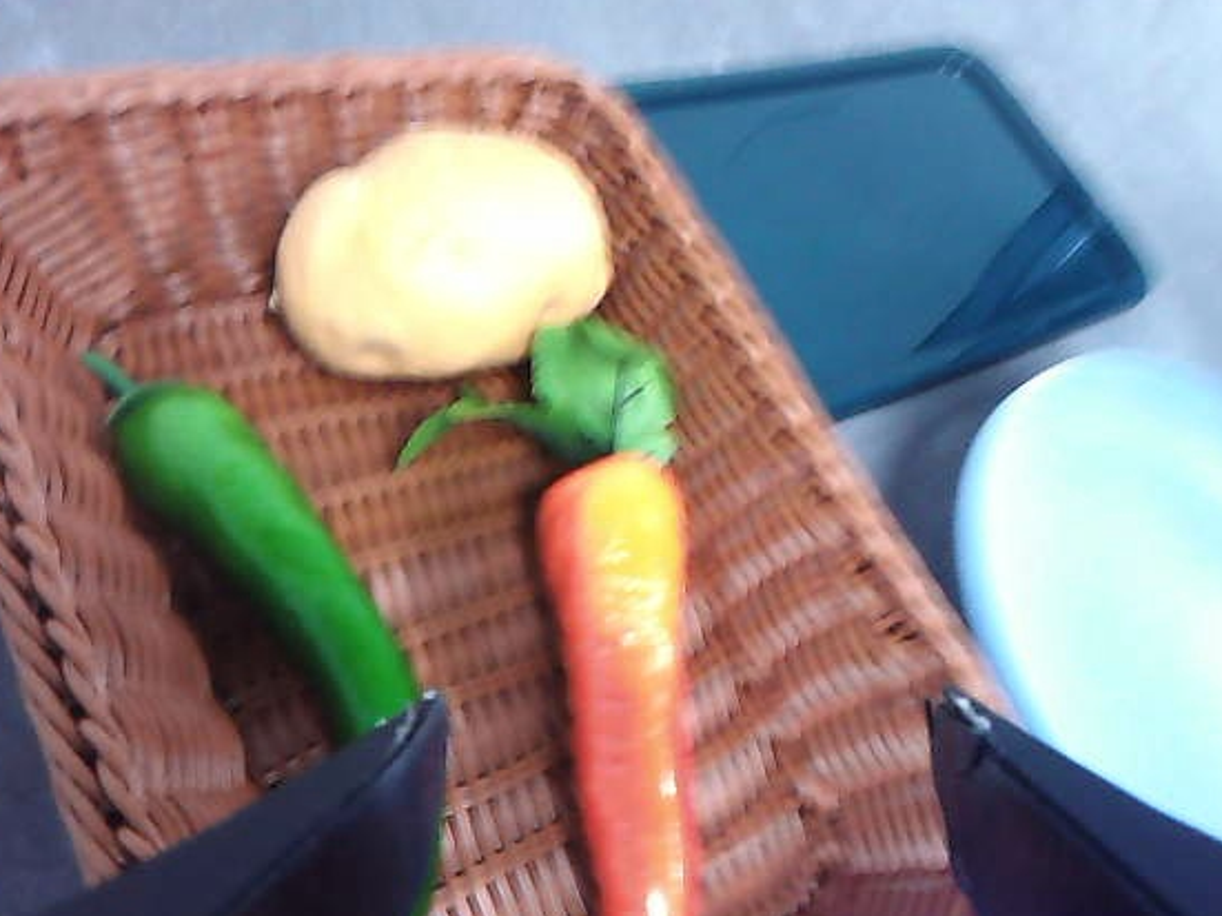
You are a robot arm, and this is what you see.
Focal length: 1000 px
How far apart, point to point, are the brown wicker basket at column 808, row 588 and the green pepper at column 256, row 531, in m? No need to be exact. 0.14 meters.
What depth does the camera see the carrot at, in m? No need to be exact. 0.25 meters.
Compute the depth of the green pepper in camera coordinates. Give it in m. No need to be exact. 0.24 meters.
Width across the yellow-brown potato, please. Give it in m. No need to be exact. 0.09 meters.
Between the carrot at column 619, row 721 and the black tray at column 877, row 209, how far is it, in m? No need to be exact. 0.28 meters.
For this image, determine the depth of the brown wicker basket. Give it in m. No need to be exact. 0.28 meters.
